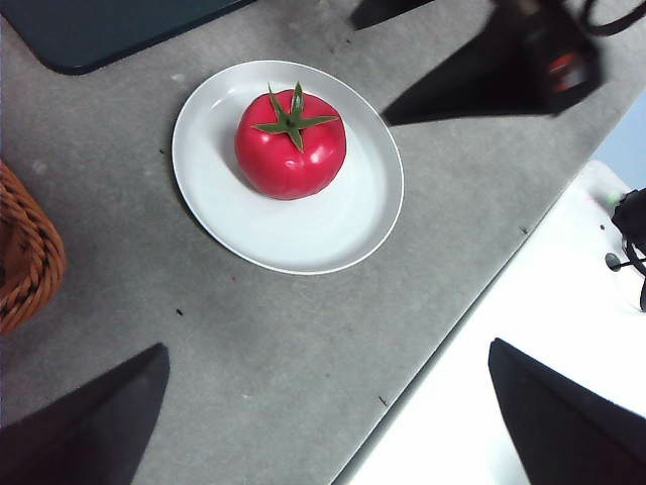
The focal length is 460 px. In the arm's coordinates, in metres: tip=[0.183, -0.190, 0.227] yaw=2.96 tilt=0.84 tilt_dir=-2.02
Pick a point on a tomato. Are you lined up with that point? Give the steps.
Tomato: at (291, 144)
Where the gripper would land, going straight down: (243, 417)
Offset right in the image ≈ 0.009 m
Offset up in the image ≈ 0.164 m
Image right, in the arm's axes = (cos(yaw), sin(yaw)) = (cos(2.96), sin(2.96)) = (-0.984, 0.181)
Image up, in the arm's axes = (-sin(yaw), cos(yaw)) = (-0.181, -0.984)
Move = offset right × image right + offset up × image up = 0.009 × (-0.984, 0.181) + 0.164 × (-0.181, -0.984) = (-0.039, -0.160) m
New position = tip + move = (0.183, -0.190) + (-0.039, -0.160) = (0.144, -0.350) m
Distance to move = √((-0.039)² + (-0.160)²) = 0.165 m
Lined up (within 0.02 m)? 0.165 ≥ 0.02, so no
